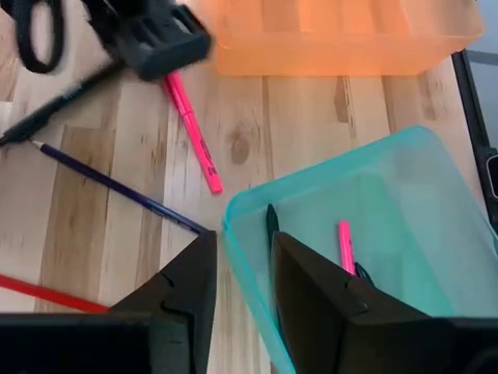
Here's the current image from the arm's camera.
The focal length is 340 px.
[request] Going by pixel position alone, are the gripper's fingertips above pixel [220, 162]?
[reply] No.
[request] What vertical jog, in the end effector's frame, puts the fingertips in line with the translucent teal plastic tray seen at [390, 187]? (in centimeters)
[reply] 5 down
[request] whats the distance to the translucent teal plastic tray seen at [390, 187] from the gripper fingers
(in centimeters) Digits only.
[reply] 26
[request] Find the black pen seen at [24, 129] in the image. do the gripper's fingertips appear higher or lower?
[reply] Lower.
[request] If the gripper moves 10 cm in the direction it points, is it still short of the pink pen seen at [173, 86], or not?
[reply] Yes.
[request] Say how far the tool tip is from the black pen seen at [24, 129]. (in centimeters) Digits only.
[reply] 25
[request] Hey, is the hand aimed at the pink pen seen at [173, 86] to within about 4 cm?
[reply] No.
